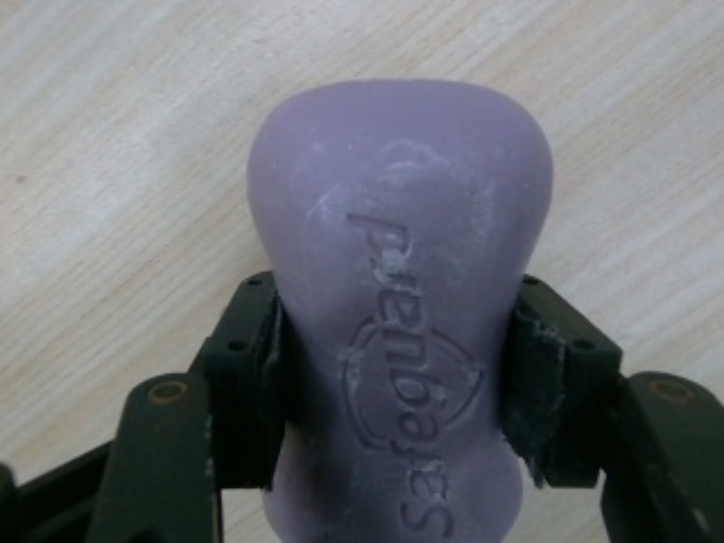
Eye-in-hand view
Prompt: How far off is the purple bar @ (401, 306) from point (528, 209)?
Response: approx 2.4 centimeters

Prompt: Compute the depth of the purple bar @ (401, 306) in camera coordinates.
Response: 7.1 centimeters, roughly.

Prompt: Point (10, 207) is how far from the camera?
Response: Roughly 11.7 centimeters from the viewpoint.

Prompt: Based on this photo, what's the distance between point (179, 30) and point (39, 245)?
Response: roughly 6.3 centimeters

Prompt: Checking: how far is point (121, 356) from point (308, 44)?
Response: Approximately 9.2 centimeters.

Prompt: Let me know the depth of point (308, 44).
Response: About 11.6 centimeters.

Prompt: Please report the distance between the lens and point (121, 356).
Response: About 12.6 centimeters from the camera.

